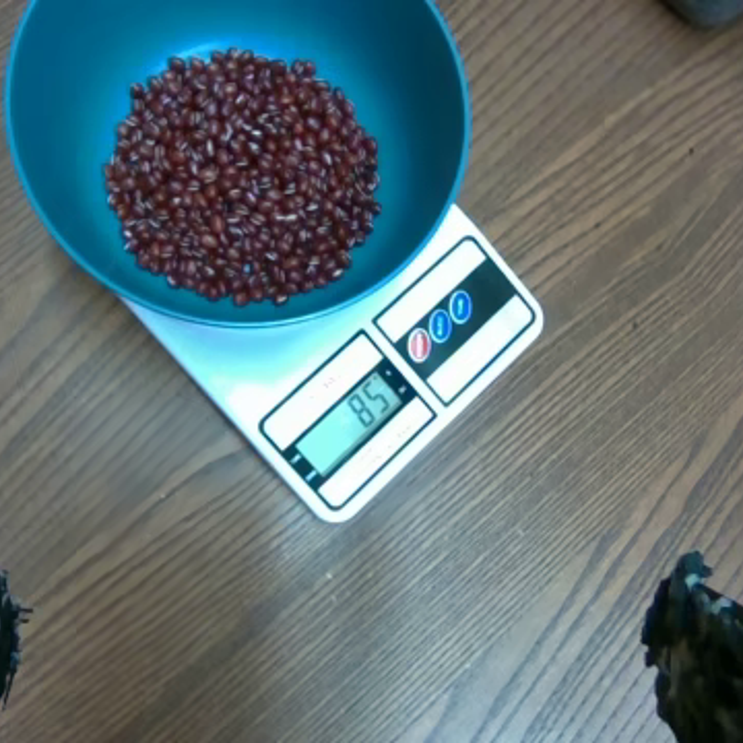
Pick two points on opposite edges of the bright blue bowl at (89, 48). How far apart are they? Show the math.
Real size: about 15.9 cm
Edge pixels: (15, 163), (465, 163)
Size in pixels = 465 - 15 = 450 px
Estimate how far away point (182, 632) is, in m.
0.31
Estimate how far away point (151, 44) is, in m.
0.29
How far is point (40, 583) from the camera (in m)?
0.30
